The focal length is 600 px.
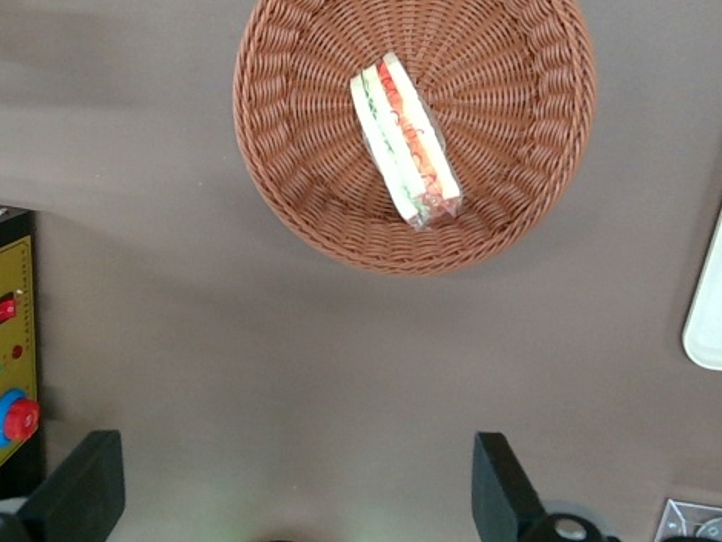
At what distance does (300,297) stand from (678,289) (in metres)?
0.36

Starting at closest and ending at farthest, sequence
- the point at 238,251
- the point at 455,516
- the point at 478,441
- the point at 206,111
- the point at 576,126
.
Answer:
the point at 478,441, the point at 576,126, the point at 206,111, the point at 238,251, the point at 455,516

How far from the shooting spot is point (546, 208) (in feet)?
1.65

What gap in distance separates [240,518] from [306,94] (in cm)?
48.8

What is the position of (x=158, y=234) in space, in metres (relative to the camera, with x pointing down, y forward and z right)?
(-0.037, 0.590, -0.202)

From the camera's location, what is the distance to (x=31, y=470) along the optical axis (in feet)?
2.18

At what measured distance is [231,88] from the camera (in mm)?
539

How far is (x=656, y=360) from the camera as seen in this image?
0.60 meters

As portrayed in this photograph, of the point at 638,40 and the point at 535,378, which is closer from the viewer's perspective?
the point at 638,40

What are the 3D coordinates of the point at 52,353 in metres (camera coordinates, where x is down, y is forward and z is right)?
(0.091, 0.644, -0.337)

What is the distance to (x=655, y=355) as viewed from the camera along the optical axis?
1.961 ft

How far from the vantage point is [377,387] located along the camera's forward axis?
0.63 meters

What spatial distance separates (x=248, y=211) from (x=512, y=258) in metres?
0.26

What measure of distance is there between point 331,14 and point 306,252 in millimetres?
221

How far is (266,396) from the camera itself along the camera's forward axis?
25.36 inches

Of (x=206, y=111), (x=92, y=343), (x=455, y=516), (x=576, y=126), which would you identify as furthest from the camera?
(x=455, y=516)

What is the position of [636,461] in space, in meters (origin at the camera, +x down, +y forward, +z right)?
(0.200, 0.637, 0.289)

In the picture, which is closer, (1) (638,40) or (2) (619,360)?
(1) (638,40)

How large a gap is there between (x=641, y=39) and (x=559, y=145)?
4.64 inches

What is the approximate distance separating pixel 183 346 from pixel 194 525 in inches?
9.29

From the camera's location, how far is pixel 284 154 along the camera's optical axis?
53.3 cm

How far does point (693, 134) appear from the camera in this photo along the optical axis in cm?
52.7

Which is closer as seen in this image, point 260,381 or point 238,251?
point 238,251
